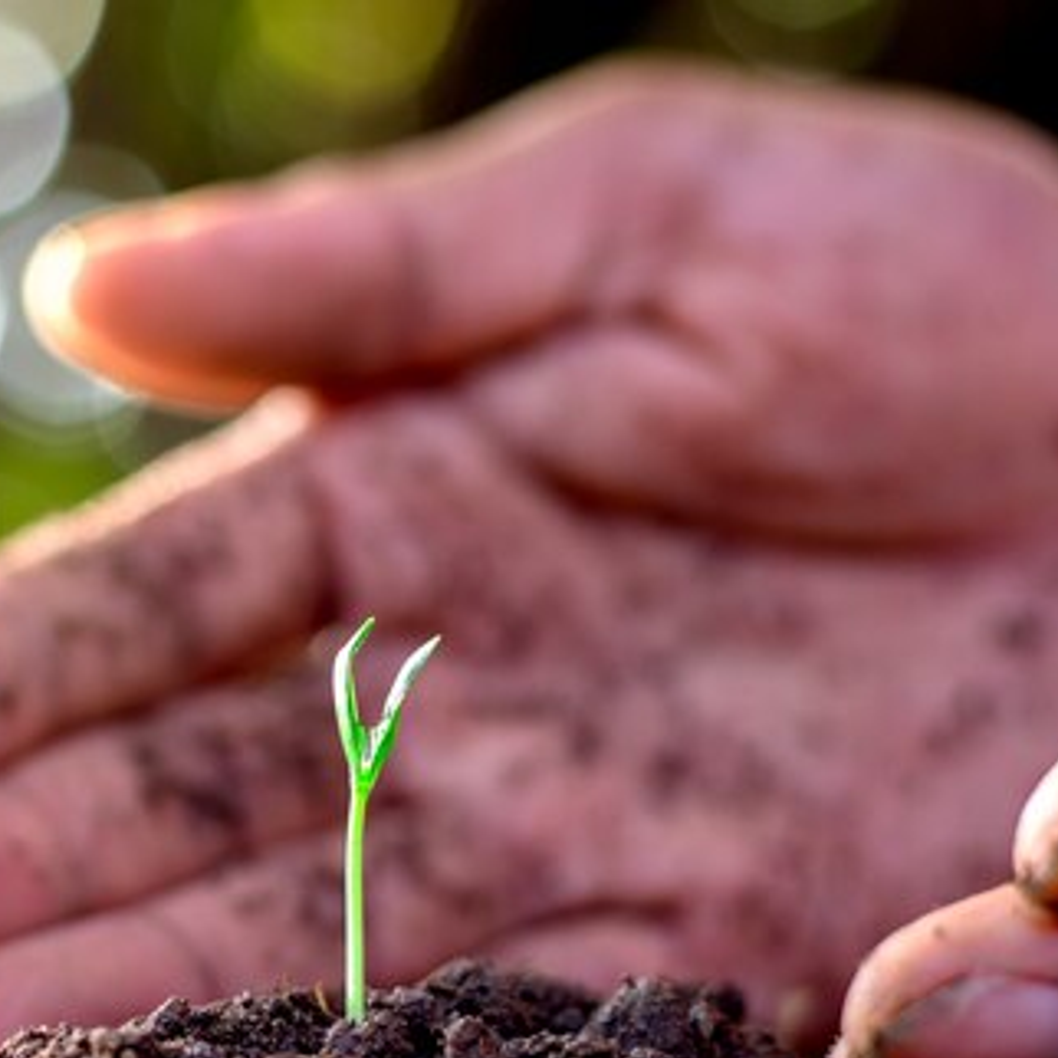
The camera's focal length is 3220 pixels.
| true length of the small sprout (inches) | 1.7 |
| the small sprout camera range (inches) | 13.2 |
